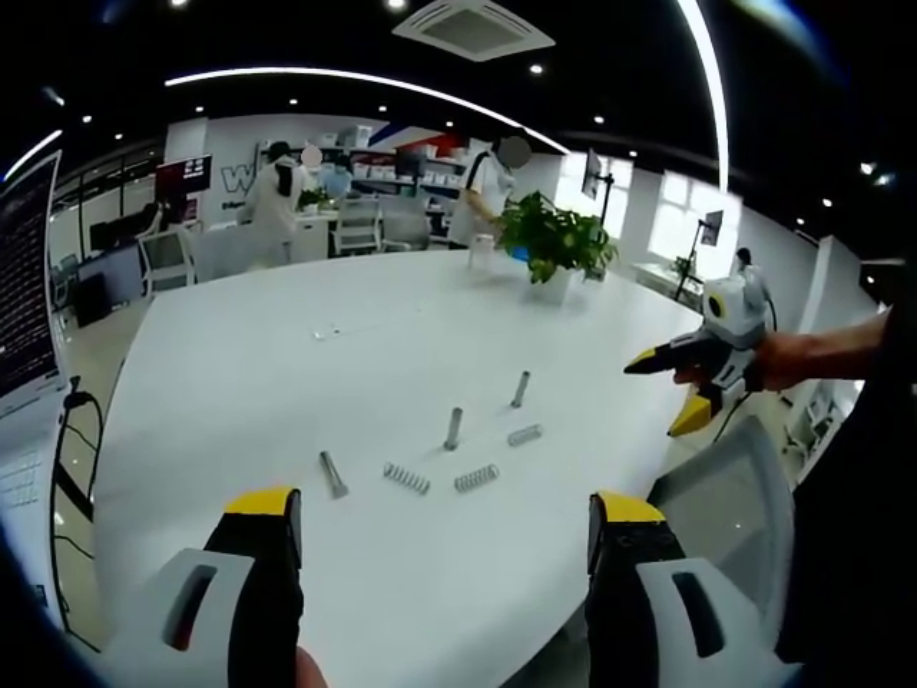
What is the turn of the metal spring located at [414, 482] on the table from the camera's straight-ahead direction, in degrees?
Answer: 72
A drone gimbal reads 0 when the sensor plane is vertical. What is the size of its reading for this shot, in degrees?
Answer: 28
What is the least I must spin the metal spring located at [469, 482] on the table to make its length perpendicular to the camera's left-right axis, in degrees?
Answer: 56
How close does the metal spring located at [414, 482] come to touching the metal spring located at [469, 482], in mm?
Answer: 28
